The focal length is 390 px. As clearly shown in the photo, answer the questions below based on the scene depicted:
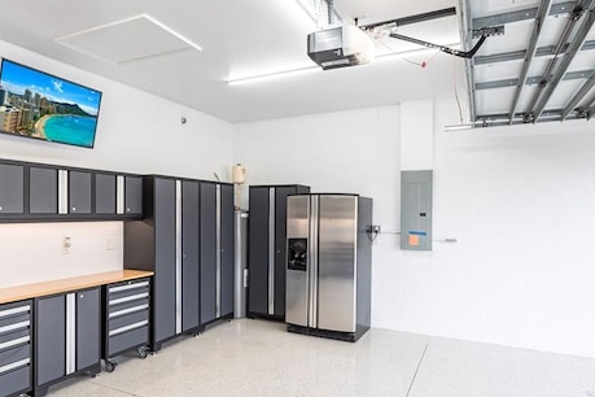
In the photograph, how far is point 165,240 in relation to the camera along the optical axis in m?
4.45

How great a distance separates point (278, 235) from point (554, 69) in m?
3.72

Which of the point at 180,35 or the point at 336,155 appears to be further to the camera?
the point at 336,155

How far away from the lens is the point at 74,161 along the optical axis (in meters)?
4.07

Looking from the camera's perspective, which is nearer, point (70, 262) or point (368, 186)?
point (70, 262)

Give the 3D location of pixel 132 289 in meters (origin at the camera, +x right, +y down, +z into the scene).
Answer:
(-1.74, 0.97, 4.00)

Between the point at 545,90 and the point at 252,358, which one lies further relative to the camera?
the point at 252,358

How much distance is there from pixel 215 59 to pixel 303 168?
97.1 inches

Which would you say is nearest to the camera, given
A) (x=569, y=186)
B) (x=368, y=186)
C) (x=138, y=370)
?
(x=138, y=370)

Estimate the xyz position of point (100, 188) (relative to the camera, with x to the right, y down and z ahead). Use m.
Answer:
(-1.99, -0.09, 3.89)

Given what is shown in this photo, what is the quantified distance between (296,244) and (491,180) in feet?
8.39

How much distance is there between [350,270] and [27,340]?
3371 mm

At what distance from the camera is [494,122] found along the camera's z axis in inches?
169

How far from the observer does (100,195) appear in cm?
388

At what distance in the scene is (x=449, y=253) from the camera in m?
4.96

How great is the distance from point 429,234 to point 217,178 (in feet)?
10.9

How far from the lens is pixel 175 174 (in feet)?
17.7

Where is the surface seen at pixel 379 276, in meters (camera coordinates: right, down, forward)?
(1.14, 1.10, 5.34)

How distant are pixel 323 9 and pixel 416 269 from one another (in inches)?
138

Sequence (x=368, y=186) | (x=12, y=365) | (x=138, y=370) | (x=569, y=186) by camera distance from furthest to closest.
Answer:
(x=368, y=186) → (x=569, y=186) → (x=138, y=370) → (x=12, y=365)

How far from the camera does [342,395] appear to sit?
3272mm

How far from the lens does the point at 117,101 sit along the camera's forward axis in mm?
4577

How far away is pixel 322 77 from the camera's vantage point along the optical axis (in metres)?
4.34
